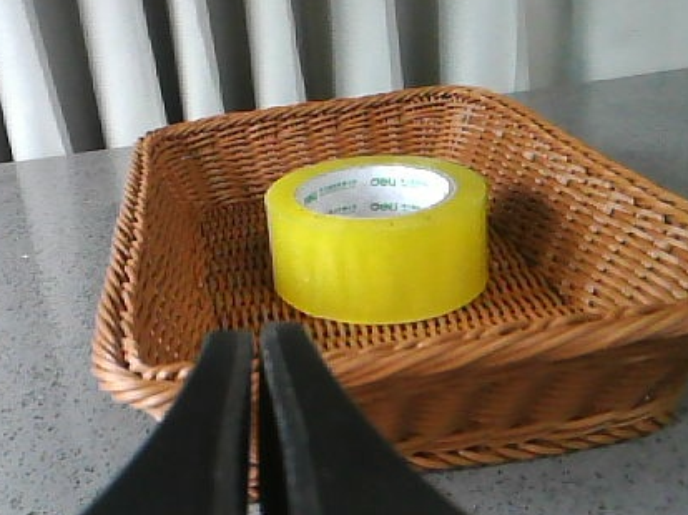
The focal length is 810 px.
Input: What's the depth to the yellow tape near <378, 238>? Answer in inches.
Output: 14.5 inches
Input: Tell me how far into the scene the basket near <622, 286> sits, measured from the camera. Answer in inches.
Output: 14.2 inches
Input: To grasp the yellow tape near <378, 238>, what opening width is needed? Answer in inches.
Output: 4.2 inches
